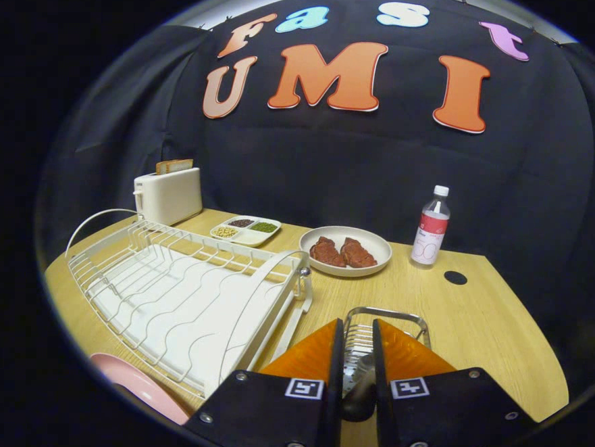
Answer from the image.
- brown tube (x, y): Not visible
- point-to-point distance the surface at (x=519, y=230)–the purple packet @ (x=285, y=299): No purple packet in this image
- wooden table position in the image: (x=492, y=318)
- pixel of the dish rack: (x=188, y=304)
- the bottle observed depth: 36.1 cm
